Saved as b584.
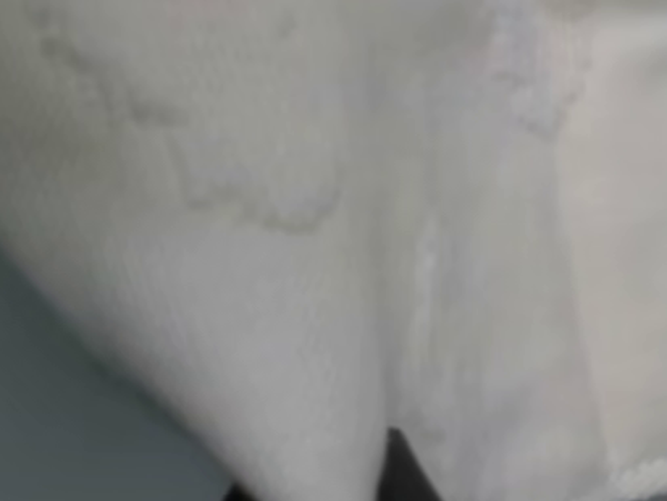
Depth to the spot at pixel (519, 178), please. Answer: 18.7 cm.
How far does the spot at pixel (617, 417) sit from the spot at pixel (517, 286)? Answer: 3.2 cm.
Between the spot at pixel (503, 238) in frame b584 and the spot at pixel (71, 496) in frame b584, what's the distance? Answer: 10.4 cm.
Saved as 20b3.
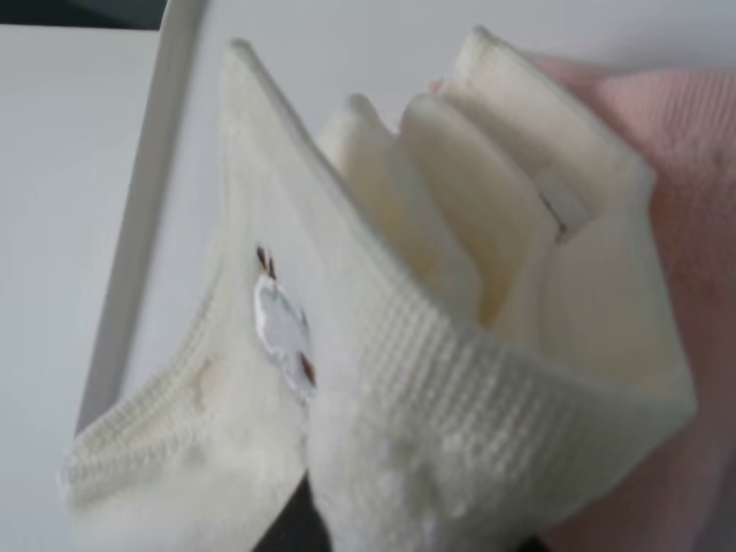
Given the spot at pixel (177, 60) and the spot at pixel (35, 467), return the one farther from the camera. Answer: The spot at pixel (35, 467).
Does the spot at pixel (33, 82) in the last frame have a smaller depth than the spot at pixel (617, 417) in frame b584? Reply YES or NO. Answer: NO.
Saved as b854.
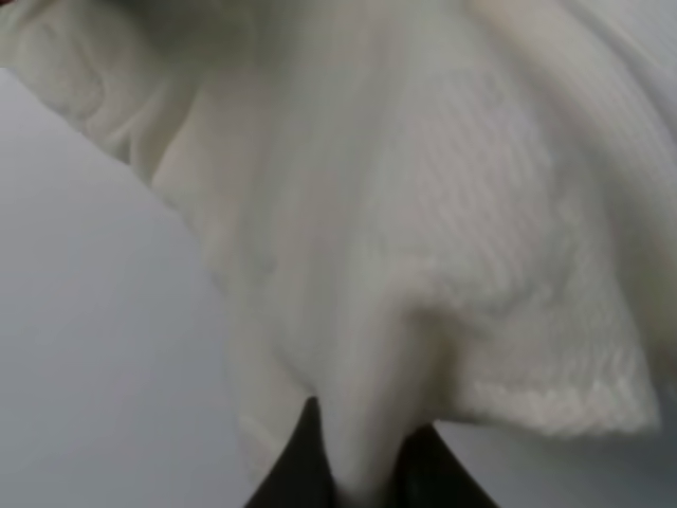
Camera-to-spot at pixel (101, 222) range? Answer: 23.6 cm.
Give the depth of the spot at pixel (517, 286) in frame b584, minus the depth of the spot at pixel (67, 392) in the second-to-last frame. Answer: -15.6 cm.
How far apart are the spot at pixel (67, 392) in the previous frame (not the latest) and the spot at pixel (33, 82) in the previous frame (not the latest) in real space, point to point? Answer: 15.9 cm.
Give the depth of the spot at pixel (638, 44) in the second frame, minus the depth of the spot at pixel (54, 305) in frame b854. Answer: -8.3 cm.
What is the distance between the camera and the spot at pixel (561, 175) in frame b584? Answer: 18.8 cm.
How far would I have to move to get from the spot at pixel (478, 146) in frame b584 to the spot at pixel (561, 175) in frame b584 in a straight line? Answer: 1.7 cm.
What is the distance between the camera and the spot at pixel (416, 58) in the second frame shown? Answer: 20.9 cm.
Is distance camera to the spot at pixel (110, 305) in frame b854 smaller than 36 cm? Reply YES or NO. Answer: YES.
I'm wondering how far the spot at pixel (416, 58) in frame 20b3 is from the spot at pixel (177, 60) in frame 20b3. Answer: 11.9 cm.
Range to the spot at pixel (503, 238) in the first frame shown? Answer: 18.7 cm.
